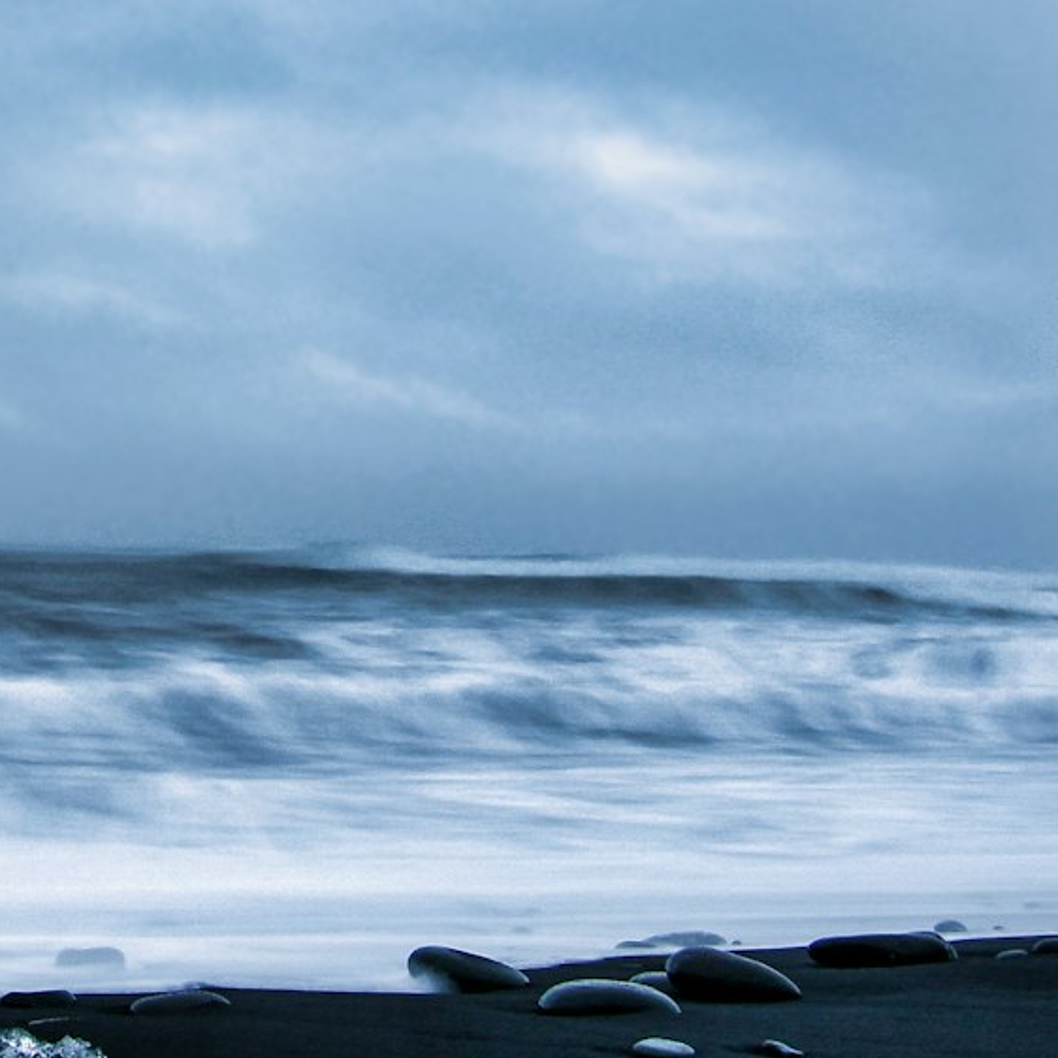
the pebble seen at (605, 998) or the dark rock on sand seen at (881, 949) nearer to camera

Between the pebble seen at (605, 998) and the dark rock on sand seen at (881, 949), the lens is nearest to the pebble.

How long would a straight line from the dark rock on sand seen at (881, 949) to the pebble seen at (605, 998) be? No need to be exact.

The distance of the dark rock on sand seen at (881, 949) from the pebble seen at (605, 998) is about 56 cm.

